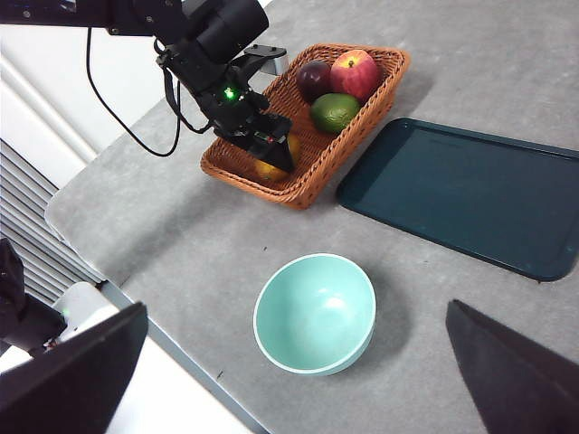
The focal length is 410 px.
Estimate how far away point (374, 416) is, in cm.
36.1
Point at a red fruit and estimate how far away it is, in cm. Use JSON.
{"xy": [355, 71], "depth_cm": 55.1}
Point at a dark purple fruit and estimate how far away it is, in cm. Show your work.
Location: (314, 80)
Edge pixels: (298, 87), (329, 72)
Size in pixels = sqrt((329 - 298)^2 + (87 - 72)^2) = 34 px
Actual size ≈ 5.2 cm
Depth = focal length * actual size / size in pixels = 410 * 5.2 / 34 = 62.7 cm
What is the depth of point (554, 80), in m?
0.522
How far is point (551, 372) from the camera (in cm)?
8.0
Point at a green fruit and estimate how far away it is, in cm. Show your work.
Location: (335, 110)
Edge pixels: (316, 127), (349, 95)
Size in pixels = sqrt((349 - 316)^2 + (127 - 95)^2) = 46 px
Actual size ≈ 6.1 cm
Depth = focal length * actual size / size in pixels = 410 * 6.1 / 46 = 54.4 cm
